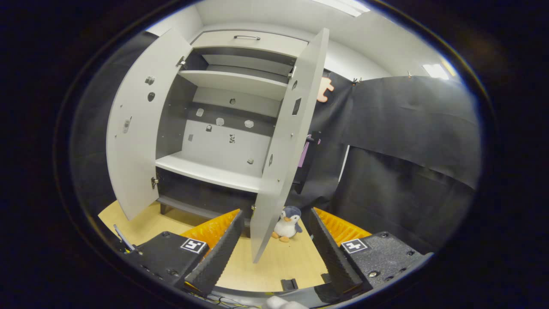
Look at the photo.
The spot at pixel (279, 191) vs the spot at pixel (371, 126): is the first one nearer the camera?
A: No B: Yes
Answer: B
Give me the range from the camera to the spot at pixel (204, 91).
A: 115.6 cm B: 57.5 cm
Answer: B
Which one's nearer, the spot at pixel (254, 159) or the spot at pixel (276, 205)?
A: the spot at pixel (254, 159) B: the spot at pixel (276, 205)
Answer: B
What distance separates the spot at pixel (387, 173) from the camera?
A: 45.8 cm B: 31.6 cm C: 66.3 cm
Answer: C
